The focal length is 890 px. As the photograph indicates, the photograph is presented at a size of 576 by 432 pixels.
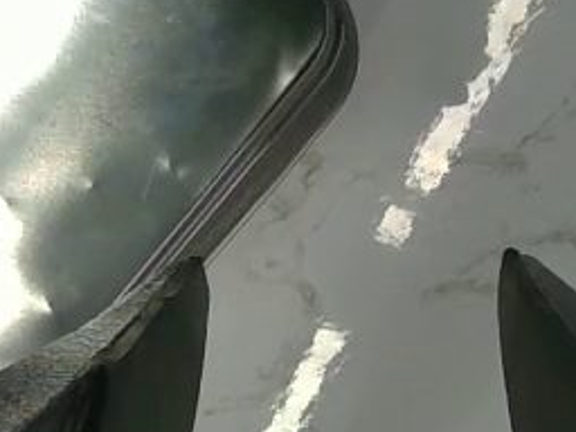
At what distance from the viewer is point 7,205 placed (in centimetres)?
18.7

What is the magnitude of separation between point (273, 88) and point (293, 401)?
85 millimetres

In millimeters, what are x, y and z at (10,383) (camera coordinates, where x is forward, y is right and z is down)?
(96, -29, 18)

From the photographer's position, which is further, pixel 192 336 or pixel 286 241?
pixel 286 241

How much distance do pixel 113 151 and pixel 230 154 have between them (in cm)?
2.3

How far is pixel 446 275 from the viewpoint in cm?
19.4

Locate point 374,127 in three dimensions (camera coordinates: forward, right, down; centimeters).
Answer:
(17.4, 1.7, -1.8)

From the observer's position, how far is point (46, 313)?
20.4 cm

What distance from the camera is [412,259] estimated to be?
19.2 cm

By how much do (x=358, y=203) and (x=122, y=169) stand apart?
49 mm

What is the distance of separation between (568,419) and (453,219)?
3.52 inches

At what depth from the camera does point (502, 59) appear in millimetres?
164

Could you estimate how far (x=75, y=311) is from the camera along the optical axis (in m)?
0.20

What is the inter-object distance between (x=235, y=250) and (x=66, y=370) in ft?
0.31

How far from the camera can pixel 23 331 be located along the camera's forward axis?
207 mm

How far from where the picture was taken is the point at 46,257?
0.20m

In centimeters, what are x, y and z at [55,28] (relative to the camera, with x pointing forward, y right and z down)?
(16.4, -4.3, -3.5)

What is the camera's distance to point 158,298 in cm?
12.4

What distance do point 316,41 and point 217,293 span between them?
0.212 feet

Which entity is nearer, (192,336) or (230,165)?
(192,336)
